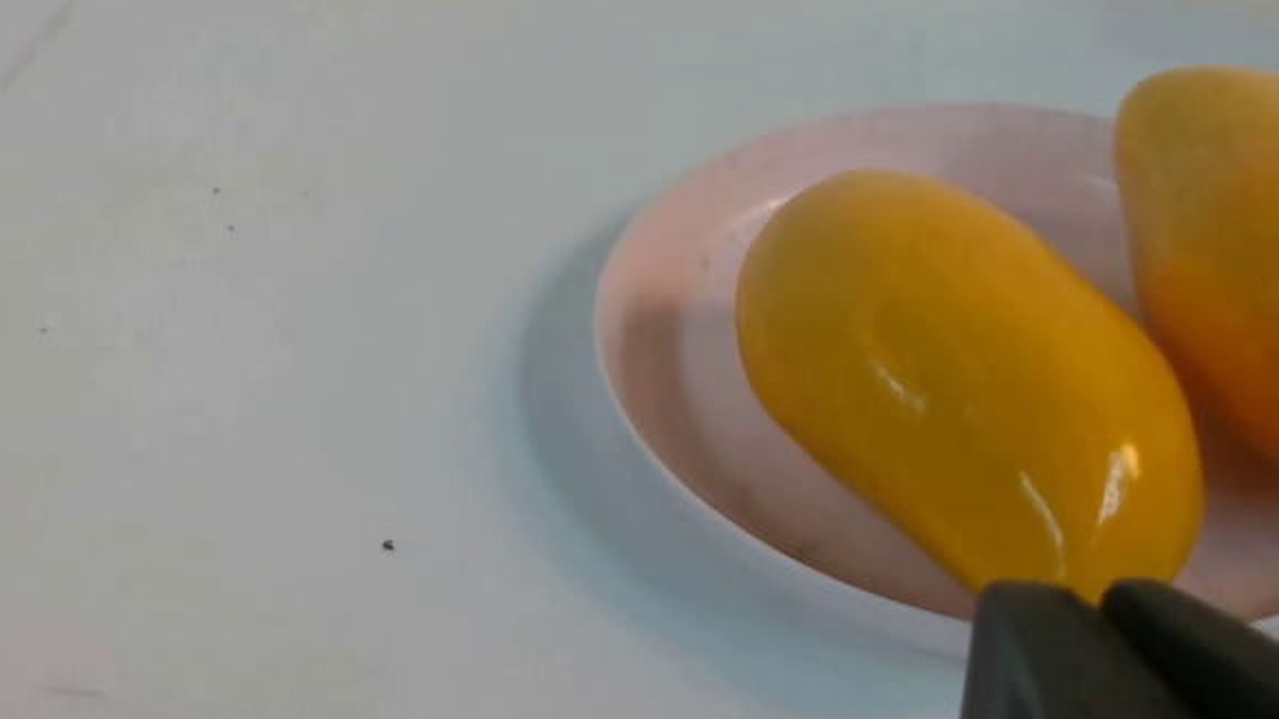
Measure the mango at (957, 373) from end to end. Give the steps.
Actual span ≈ 10.7 cm
Edges: (773, 219), (1183, 563)
Span in the image = √((1183 − 773)² + (563 − 219)²) = 535 px
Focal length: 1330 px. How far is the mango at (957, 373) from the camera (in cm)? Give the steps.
Distance = focal length × actual span / span in the image = 1330 × 10.7 / 535 = 26.6 cm
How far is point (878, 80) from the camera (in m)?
0.421
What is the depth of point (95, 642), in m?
0.276
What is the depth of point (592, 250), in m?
0.365
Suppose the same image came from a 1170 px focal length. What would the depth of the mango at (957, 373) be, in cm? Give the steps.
Distance = focal length × actual span / span in the image = 1170 × 10.7 / 535 = 23.4 cm
